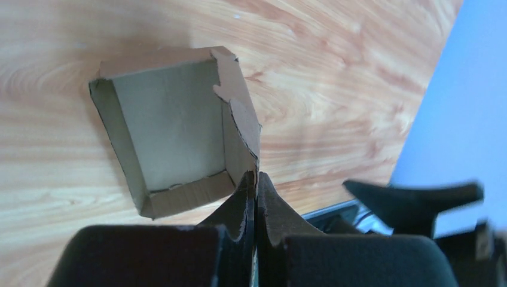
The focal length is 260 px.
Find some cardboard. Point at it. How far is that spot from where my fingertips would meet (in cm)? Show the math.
Where the fingertips would meet: at (255, 176), depth ≈ 14.9 cm
Cardboard: at (170, 92), depth ≈ 20.4 cm
Ahead = object depth − fingertip depth = 20.4 − 14.9 = 5.5 cm
Right of the fingertips ≈ -6.8 cm
Down from the fingertips ≈ -5.9 cm
Straight-line distance = √(ahead² + right² + down²) = √(5.5² + (-6.8)² + (-5.9)²) = 10.5 cm
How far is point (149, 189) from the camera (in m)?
0.237
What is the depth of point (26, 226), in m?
0.186
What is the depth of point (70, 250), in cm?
3.2
